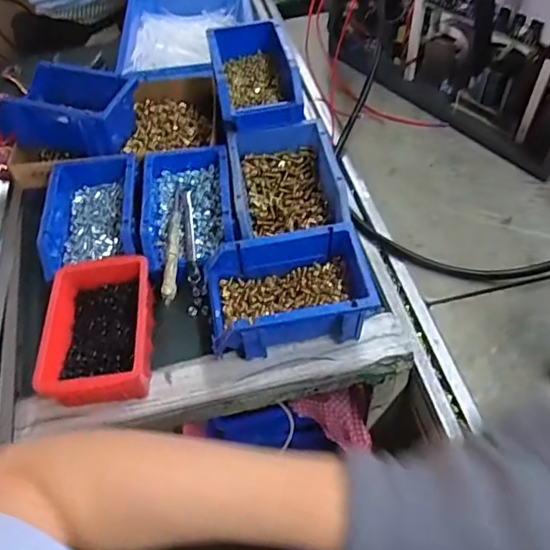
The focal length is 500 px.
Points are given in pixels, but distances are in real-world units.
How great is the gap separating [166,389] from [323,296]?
18.4 cm

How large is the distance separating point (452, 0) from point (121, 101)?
1.543 feet

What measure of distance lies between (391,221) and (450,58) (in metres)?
0.326

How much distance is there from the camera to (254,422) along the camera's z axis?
655 millimetres

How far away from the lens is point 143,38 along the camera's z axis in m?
0.834

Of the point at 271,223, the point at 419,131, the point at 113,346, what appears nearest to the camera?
the point at 113,346

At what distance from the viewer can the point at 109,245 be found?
58.7 centimetres

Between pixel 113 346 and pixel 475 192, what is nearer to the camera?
pixel 113 346

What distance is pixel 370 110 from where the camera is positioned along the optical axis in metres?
0.790

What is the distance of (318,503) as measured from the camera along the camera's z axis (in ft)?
0.903

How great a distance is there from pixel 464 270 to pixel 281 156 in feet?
0.868

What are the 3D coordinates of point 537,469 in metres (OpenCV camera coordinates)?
(0.138, 0.102, 0.263)

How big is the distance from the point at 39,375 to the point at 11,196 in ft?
1.028

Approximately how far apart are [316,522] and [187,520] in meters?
0.072

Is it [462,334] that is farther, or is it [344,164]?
[344,164]

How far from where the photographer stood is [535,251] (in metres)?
0.607

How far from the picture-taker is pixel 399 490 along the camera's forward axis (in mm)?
273

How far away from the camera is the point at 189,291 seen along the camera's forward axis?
562mm

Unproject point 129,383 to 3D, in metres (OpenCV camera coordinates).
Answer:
(-0.131, 0.097, 0.451)

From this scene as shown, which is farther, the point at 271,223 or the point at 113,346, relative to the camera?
the point at 271,223

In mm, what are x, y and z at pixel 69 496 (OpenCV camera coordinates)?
(-113, 122, 275)

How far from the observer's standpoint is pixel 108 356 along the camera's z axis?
1.662 ft

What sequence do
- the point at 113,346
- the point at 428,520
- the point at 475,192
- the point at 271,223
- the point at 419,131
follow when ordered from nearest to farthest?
the point at 428,520 → the point at 113,346 → the point at 271,223 → the point at 475,192 → the point at 419,131
